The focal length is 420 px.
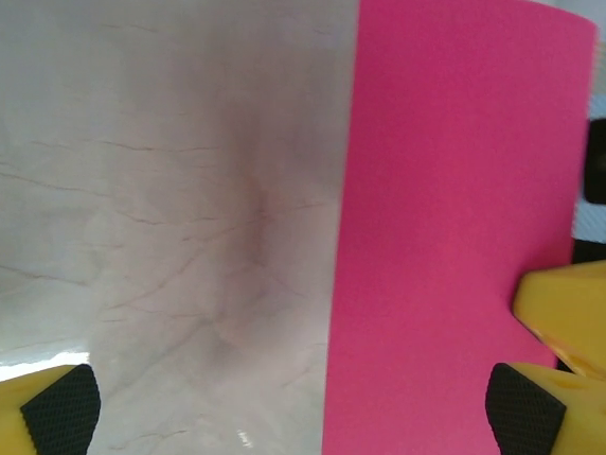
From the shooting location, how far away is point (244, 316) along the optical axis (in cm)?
18.4

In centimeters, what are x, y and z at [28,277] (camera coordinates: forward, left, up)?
(10.6, 7.2, -1.3)

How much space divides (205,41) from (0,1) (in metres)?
0.060

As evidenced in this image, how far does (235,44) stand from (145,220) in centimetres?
7.1

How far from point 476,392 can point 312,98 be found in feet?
0.455

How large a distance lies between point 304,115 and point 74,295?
0.400ft

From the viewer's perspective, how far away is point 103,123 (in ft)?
0.375

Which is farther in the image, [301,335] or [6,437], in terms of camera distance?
[301,335]

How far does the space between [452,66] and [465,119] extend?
0.054 ft

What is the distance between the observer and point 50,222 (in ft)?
0.354

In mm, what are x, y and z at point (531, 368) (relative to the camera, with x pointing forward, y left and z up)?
(85, -46, -29)

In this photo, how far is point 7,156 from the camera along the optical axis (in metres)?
0.097

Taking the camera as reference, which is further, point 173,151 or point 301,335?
point 301,335

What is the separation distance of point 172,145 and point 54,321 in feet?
0.208

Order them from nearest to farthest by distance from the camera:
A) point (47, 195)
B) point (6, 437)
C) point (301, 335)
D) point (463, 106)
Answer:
point (6, 437) < point (47, 195) < point (463, 106) < point (301, 335)

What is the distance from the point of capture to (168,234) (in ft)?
0.462

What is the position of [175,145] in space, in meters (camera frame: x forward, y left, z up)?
(0.136, 0.042, 0.027)

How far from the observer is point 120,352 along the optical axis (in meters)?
0.134

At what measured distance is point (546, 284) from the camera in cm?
13.9

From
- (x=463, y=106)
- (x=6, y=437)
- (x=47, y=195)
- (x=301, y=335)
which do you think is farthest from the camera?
(x=301, y=335)

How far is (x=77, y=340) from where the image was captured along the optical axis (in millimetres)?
121

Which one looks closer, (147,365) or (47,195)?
(47,195)

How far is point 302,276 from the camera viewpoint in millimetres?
218
